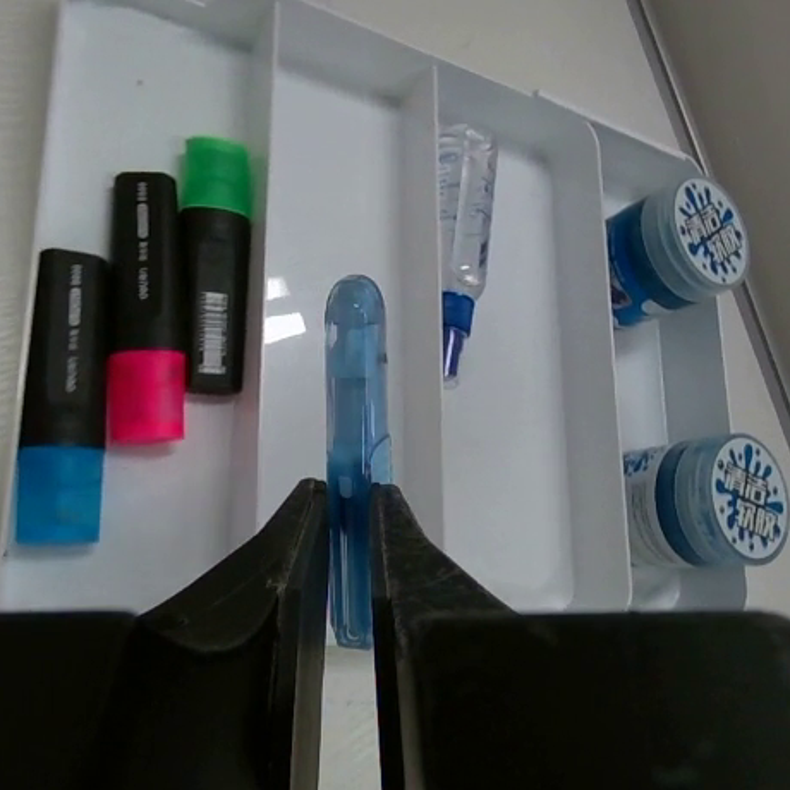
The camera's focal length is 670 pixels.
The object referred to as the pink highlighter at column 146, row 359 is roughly 104 mm long.
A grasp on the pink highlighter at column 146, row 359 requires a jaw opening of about 23 mm.
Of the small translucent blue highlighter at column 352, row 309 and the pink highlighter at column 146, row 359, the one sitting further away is the pink highlighter.
